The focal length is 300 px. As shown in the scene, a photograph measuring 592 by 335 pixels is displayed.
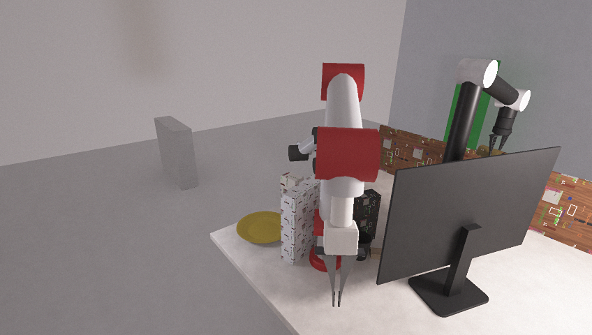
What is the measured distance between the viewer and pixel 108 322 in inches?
73.25

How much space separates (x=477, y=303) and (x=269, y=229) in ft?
2.671

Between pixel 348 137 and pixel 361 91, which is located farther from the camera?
pixel 361 91

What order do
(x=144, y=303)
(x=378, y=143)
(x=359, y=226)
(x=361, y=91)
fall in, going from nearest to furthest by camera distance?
(x=378, y=143) < (x=361, y=91) < (x=359, y=226) < (x=144, y=303)

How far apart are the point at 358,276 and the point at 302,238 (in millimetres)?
244

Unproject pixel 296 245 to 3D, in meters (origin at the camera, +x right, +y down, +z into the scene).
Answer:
(0.001, 0.290, 1.100)

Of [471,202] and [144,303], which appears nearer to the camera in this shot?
[471,202]

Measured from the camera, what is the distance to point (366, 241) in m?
1.174

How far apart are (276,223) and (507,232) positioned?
890 millimetres

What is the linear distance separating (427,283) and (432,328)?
179 mm

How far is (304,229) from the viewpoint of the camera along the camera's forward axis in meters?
1.122

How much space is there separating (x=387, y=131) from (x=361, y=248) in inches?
54.24

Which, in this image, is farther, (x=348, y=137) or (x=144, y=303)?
(x=144, y=303)

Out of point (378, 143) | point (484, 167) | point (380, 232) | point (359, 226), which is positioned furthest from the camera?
point (380, 232)

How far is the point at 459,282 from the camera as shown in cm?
97.5

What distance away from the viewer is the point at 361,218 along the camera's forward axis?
47.42 inches

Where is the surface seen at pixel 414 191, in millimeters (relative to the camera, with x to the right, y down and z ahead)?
(310, 63, 773)

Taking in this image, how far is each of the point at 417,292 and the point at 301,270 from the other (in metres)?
0.407

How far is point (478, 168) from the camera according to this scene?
0.822 metres

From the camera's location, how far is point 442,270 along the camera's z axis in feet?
3.620

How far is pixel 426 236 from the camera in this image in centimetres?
86.4

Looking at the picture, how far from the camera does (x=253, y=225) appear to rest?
135.3 cm

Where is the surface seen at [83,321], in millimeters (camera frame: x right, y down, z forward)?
(-1343, 972, 1866)
